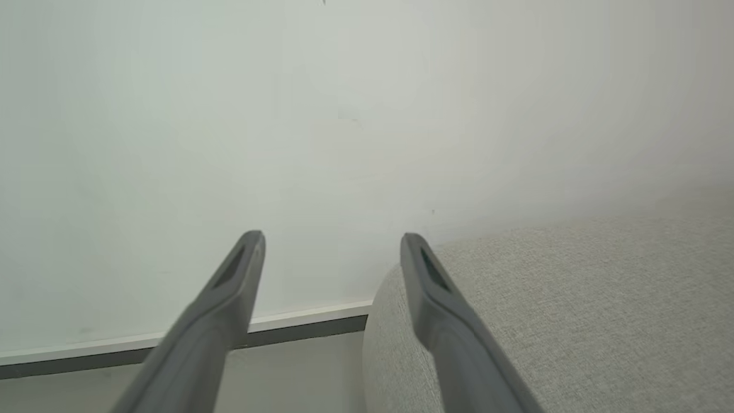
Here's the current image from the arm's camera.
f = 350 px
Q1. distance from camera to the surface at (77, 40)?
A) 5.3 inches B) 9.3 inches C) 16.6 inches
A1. C

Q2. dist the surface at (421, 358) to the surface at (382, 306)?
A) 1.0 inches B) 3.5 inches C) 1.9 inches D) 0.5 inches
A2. B

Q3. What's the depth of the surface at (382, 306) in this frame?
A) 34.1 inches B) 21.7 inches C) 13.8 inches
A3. C

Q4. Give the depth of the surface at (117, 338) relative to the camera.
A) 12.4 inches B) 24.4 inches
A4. B

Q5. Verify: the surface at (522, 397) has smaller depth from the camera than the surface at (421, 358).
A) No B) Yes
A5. B

